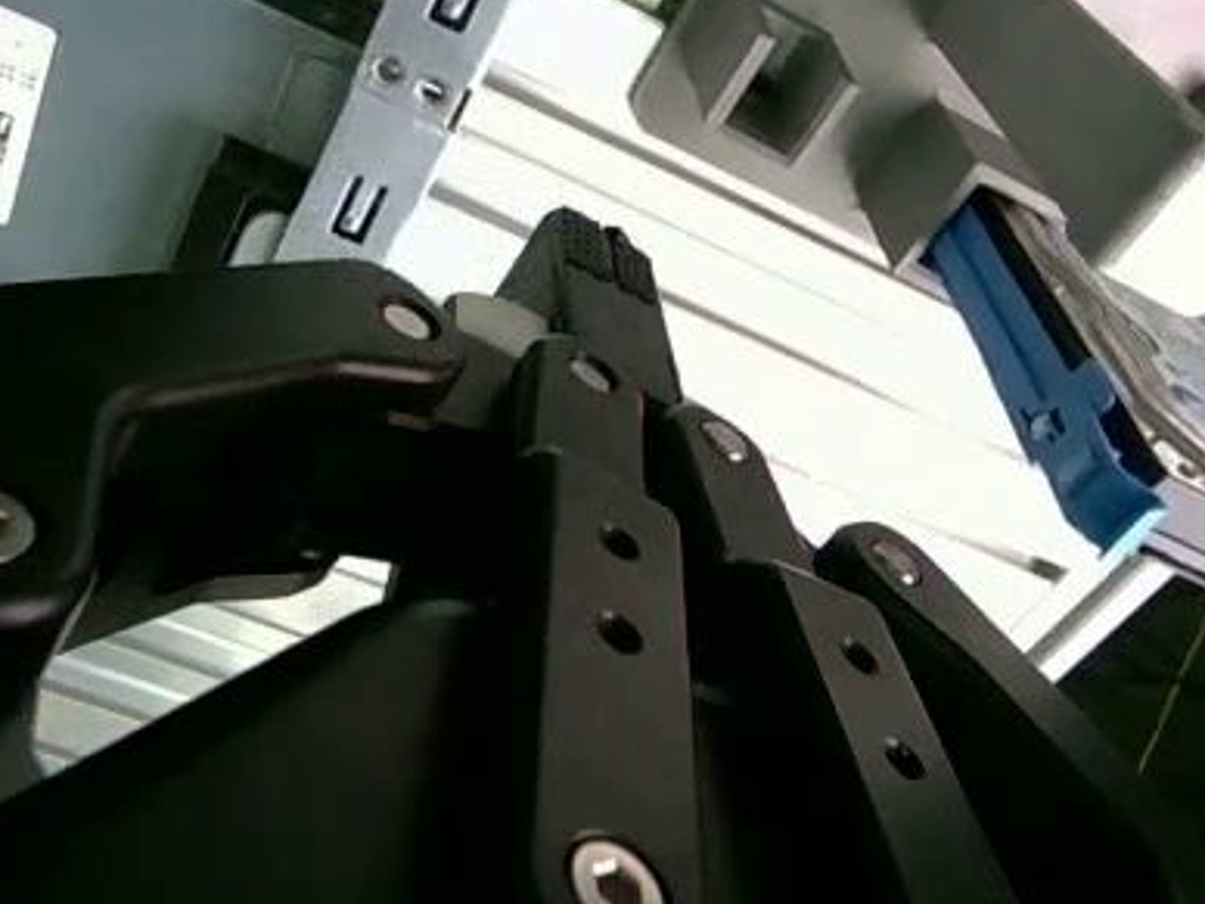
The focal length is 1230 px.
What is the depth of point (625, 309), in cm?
14.4
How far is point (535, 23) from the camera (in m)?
0.347
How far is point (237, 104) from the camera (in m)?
0.195
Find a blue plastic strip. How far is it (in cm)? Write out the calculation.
Location: (1054, 399)
Edges: (1004, 402), (1090, 360)
Span in pixels = √((1090 − 1004)² + (402 − 360)²) = 96 px
Physical span ≈ 2.1 cm
Distance = focal length × physical span ÷ span in pixels = 1230 × 2.1 ÷ 96 = 26.9 cm
